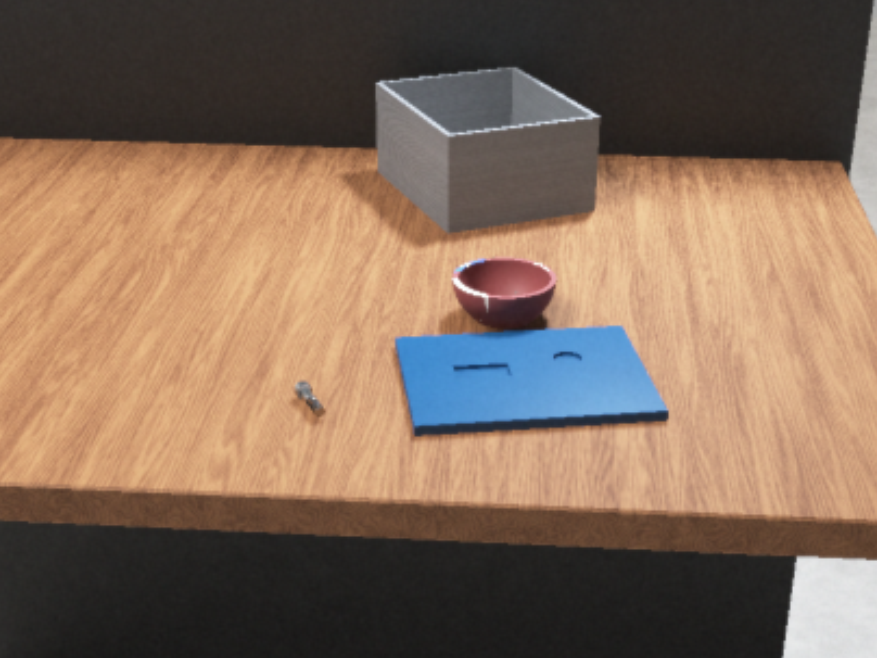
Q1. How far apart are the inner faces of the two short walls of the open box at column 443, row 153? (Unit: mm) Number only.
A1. 176

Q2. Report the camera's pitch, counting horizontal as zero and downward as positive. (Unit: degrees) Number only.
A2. 25

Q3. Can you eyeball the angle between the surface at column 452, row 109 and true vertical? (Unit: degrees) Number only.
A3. 0

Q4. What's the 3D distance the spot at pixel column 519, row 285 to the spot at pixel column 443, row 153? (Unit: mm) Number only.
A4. 183

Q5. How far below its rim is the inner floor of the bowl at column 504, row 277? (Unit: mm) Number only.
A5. 28

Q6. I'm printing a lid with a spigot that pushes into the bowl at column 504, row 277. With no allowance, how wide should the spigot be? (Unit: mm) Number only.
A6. 74

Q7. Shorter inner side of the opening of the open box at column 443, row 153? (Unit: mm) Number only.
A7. 143

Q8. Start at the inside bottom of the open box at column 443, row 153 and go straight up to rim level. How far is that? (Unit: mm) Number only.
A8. 87

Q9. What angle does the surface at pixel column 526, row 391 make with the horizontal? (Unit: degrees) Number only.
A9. 0

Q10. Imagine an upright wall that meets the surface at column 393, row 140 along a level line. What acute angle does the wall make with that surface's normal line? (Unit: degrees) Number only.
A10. 90

